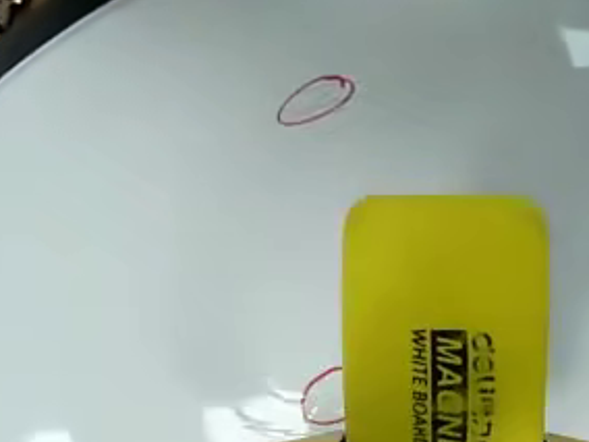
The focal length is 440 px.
What distance separates the eraser at (446, 368) from the camera? A rough figure will do. 3 inches.
depth of the surface at (587, 187)
A rough figure will do. 7 inches.
How far off is the surface at (301, 181) from whoever took this picture? A rough figure will do. 9 inches.
Quick sanity check: the surface at (86, 362) more than 25 inches out from the camera? No.
Is the surface at (426, 225) more remote from the camera than the surface at (322, 227)? No.
Please verify whether the lens is less than 4 inches from the surface at (546, 71). No.
Tell me the distance between the surface at (546, 71) and the eraser at (446, 368). A rough figure will do. 8 inches.
I want to know how far the surface at (305, 320) is from the camera. A rough figure will do. 9 inches.
